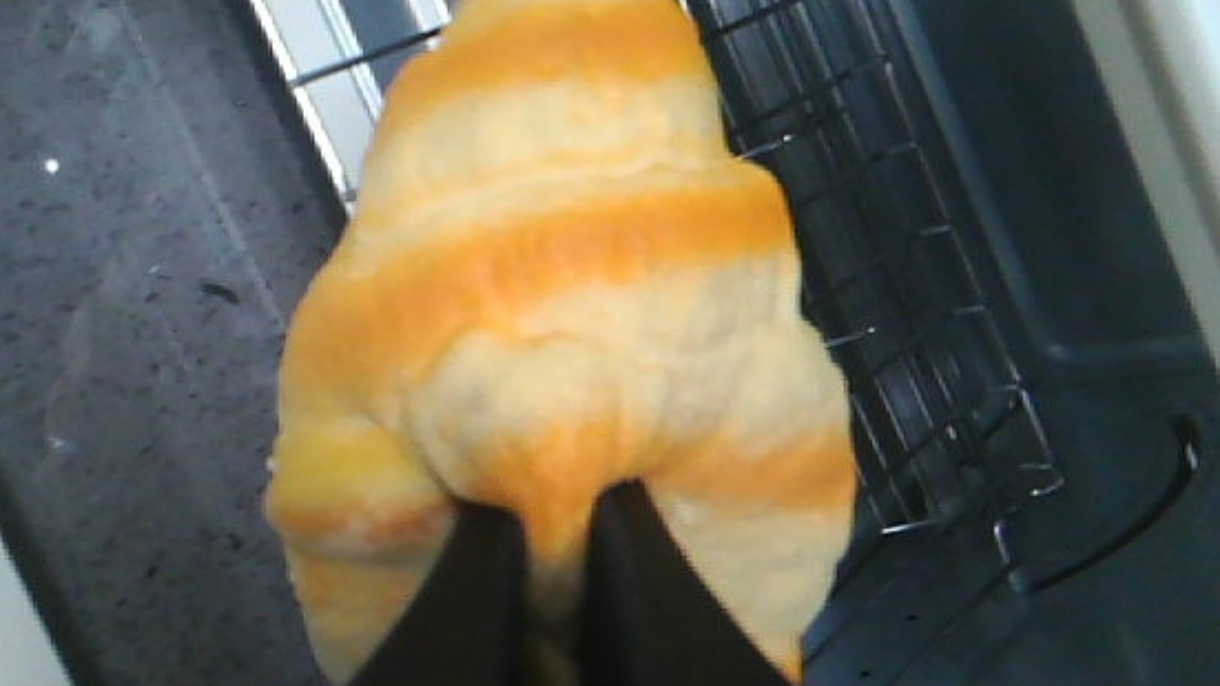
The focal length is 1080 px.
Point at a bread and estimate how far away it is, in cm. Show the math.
Position in the image: (548, 315)
Opposite edges: (276, 457), (798, 281)
Apparent size = √((798 − 276)² + (457 − 281)²) = 551 px
Real size ≈ 6.3 cm
Distance = focal length × real size ÷ apparent size = 1080 × 6.3 ÷ 551 = 12.3 cm
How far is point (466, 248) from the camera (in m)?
0.12
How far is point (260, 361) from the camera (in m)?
0.27
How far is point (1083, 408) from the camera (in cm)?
36.3
